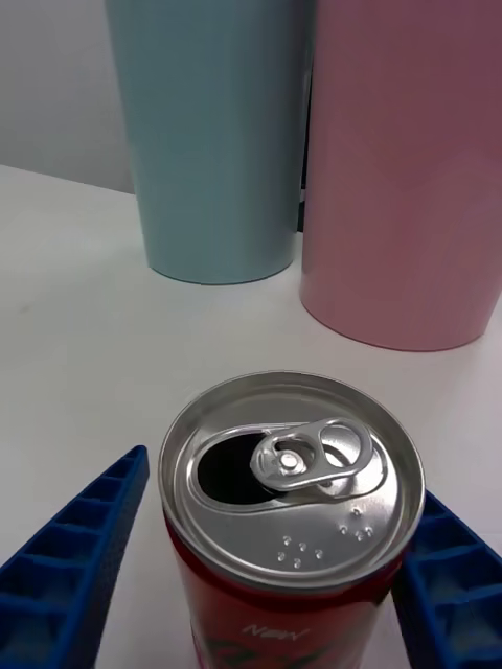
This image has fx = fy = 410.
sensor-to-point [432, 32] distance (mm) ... 183
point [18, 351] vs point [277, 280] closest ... point [18, 351]
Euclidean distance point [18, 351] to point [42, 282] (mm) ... 105
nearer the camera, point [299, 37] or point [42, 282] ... point [299, 37]
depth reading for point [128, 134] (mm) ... 324
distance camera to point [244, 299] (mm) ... 342
